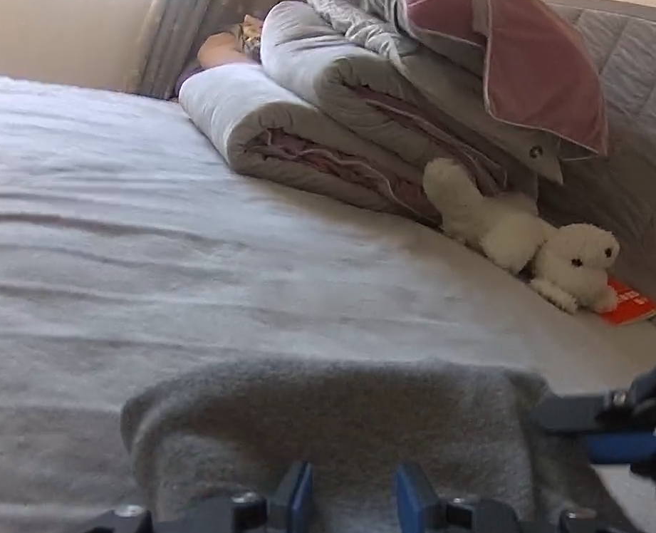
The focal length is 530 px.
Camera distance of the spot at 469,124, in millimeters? Maybe 788 mm.
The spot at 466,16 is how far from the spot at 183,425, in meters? Roughly 0.664 m.
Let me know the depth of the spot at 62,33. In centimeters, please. Around 201.2 cm.
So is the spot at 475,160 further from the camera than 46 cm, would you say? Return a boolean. True
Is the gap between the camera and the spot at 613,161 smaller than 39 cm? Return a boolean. False
